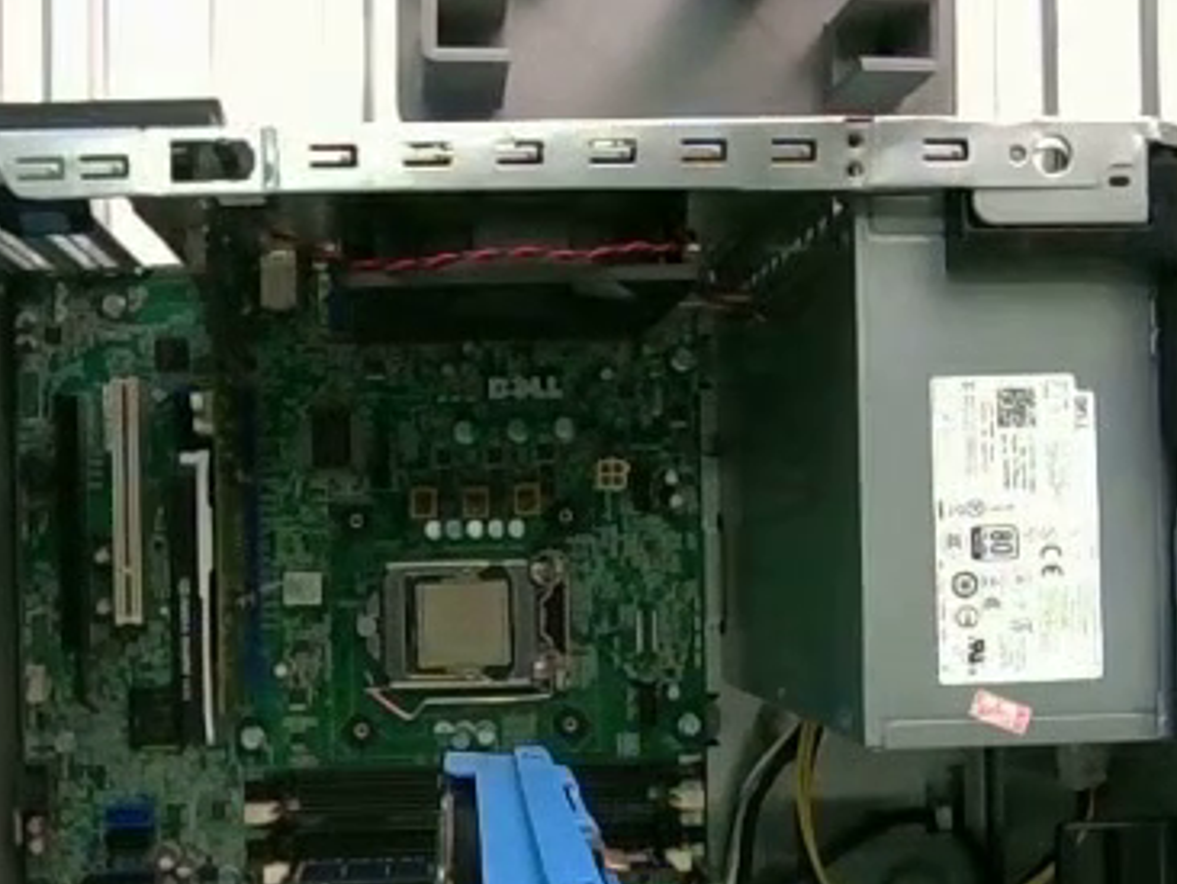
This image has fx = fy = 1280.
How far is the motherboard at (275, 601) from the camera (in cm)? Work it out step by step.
Real size ≈ 24.3 cm
Edge pixels: (20, 607), (701, 592)
Size in pixels = √((701 − 20)² + (607 − 592)²) = 681 px
Depth = focal length × real size / size in pixels = 1280 × 24.3 / 681 = 45.7 cm
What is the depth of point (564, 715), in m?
0.458
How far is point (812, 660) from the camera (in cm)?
36.4
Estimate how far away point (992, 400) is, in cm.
32.0
